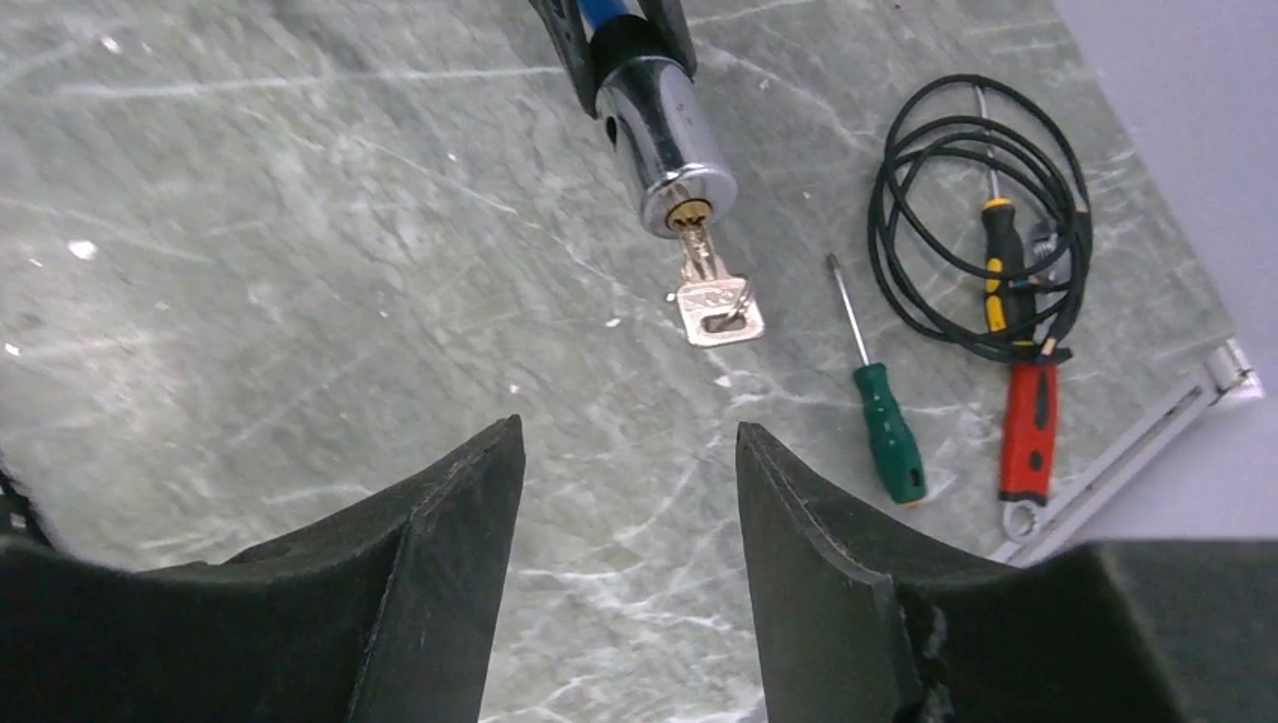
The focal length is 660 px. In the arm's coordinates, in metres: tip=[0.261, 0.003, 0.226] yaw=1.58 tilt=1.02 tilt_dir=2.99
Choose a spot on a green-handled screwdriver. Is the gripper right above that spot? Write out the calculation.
Green-handled screwdriver: at (894, 448)
Where the gripper would land: (543, 441)
Error right in the picture ≈ 0.208 m
Error up in the picture ≈ -0.004 m
Picture right, in the arm's axes = (cos(yaw), sin(yaw)) = (cos(1.58), sin(1.58)) = (-0.009, 1.000)
Picture up, in the arm's axes = (-sin(yaw), cos(yaw)) = (-1.000, -0.009)
Move = error right · picture right + error up · picture up = 0.208 · (-0.009, 1.000) + (-0.004) · (-1.000, -0.009) = (0.002, 0.208) m
Goal = tip + move = (0.261, 0.003) + (0.002, 0.208) = (0.263, 0.211) m
Length of the move = √(0.002² + 0.208²) = 0.208 m
Lined up (within 0.02 m)? 0.208 ≥ 0.02, so no
